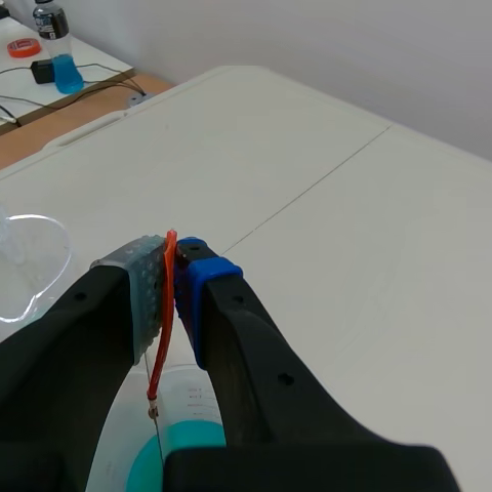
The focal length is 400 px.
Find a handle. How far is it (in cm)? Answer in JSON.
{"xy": [64, 140], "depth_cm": 51.3}
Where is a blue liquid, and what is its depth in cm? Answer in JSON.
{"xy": [68, 79], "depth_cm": 98.0}
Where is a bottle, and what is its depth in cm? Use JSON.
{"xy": [50, 17], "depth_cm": 86.2}
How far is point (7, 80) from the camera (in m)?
1.045
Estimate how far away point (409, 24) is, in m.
0.537
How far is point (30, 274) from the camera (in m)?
0.366
